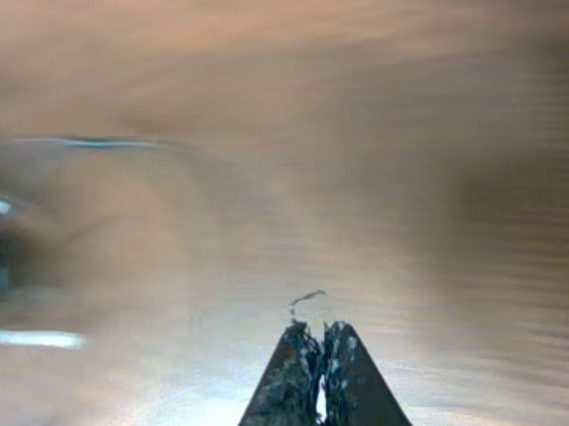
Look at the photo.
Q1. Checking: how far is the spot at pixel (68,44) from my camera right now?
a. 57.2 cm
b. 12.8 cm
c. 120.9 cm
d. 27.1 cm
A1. d. 27.1 cm

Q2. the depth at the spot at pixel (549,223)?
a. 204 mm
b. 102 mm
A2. a. 204 mm

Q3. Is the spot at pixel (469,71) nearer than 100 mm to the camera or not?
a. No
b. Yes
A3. a. No

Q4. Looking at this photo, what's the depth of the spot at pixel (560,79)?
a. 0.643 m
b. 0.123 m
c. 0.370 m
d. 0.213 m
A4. d. 0.213 m

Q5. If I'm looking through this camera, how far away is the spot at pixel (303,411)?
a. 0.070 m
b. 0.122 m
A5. a. 0.070 m

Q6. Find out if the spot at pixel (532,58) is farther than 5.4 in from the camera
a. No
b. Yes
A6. b. Yes

